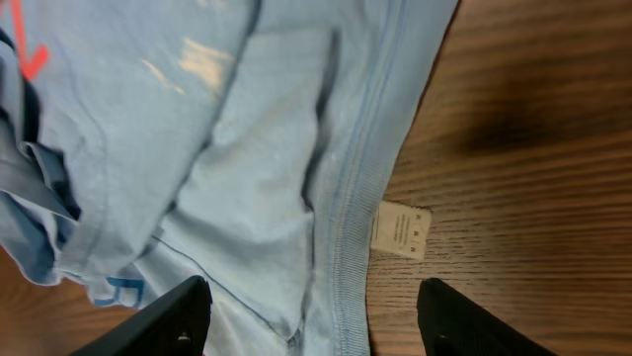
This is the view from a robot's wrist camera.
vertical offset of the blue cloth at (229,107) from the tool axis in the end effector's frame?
Move 3.6 cm up.

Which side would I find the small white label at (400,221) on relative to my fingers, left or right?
The answer is right.

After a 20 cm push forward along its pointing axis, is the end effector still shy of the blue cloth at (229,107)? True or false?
false

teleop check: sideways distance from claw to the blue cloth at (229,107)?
I'd say 4.2 cm left.

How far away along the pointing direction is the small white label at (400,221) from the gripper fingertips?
Approximately 5.4 cm.

